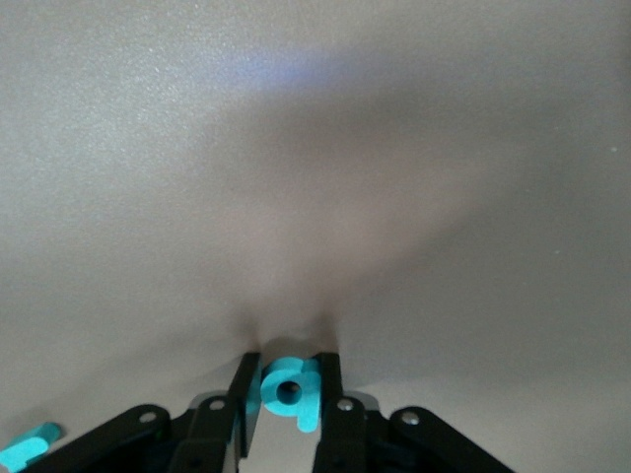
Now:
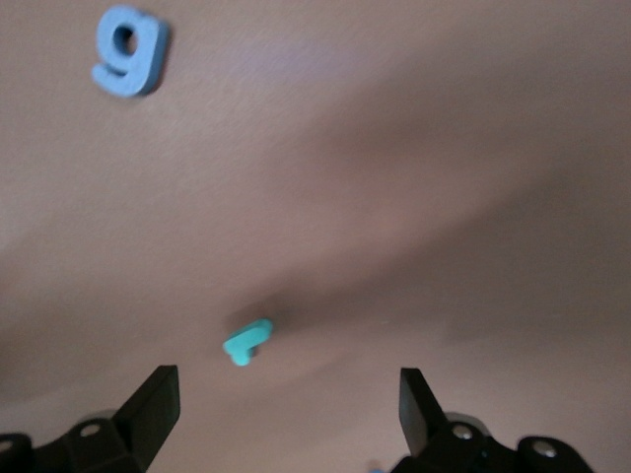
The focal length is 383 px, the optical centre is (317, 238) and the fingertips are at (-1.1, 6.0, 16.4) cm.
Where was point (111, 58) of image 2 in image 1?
out of view
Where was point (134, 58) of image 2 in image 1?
out of view
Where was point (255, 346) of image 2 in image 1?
[34, 457]
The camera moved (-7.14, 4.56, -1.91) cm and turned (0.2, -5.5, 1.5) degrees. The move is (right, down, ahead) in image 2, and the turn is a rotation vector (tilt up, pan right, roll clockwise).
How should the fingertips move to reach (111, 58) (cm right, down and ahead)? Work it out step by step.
In image 1: out of view, so can't triangulate
Estimated depth ≈ 15.3 cm
Right of the camera = (x − centre x) × depth ÷ focal length = (111 − 317) × 15.3 ÷ 383 = -8.2 cm
Down from the camera = (y − centre y) × depth ÷ focal length = (58 − 238) × 15.3 ÷ 383 = -7.2 cm
From the fingertips = (right, down, depth) − fingertips = (-8.2, -7.2, 15.3) − (-1.1, 6.0, 16.4) = (-7.1, -13.2, -1.1) cm
Would the fingertips close on that exact spot? no
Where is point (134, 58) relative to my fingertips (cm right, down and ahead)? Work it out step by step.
In image 1: out of view, so can't triangulate
Estimated depth ≈ 15.2 cm
Right of the camera = (x − centre x) × depth ÷ focal length = (134 − 317) × 15.2 ÷ 383 = -7.3 cm
Down from the camera = (y − centre y) × depth ÷ focal length = (58 − 238) × 15.2 ÷ 383 = -7.1 cm
From the fingertips = (right, down, depth) − fingertips = (-7.3, -7.1, 15.2) − (-1.1, 6.0, 16.4) = (-6.2, -13.1, -1.2) cm
Would the fingertips close on that exact spot? no
